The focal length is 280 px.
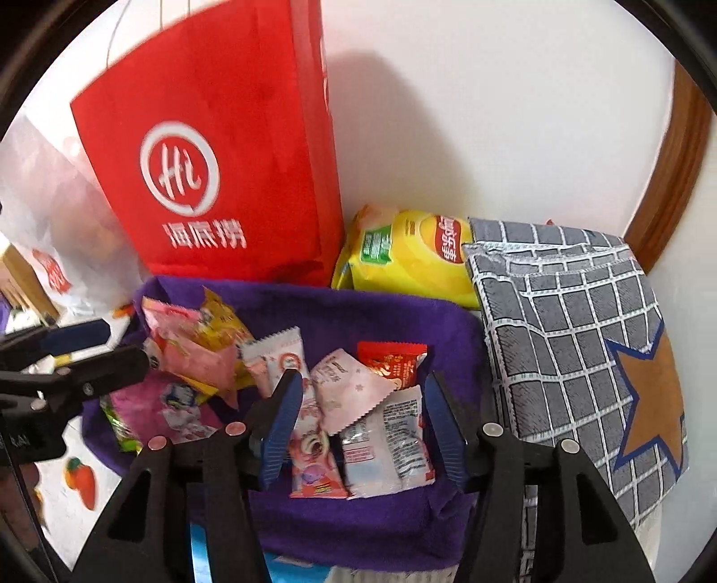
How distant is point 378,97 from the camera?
216mm

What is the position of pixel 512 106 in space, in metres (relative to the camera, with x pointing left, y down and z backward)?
(-0.156, -0.209, -0.202)

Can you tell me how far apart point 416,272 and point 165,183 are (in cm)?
23.4

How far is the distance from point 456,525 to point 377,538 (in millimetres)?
57

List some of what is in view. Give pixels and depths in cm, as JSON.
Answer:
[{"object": "matt red fabric bag", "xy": [233, 112], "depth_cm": 12.4}]

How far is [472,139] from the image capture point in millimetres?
241

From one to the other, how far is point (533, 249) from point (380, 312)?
0.167 m

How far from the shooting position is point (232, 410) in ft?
0.640

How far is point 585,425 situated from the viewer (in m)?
0.156

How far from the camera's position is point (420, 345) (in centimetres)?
21.5

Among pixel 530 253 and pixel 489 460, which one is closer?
pixel 489 460

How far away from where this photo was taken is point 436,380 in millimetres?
101

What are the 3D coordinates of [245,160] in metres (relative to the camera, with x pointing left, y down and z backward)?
(0.078, -0.095, -0.153)

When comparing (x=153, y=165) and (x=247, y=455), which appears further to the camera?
(x=153, y=165)

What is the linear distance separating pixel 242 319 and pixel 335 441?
150 millimetres

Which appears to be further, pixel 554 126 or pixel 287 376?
pixel 554 126

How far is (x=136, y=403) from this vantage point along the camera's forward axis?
0.428 ft

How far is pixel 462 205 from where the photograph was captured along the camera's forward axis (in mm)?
304
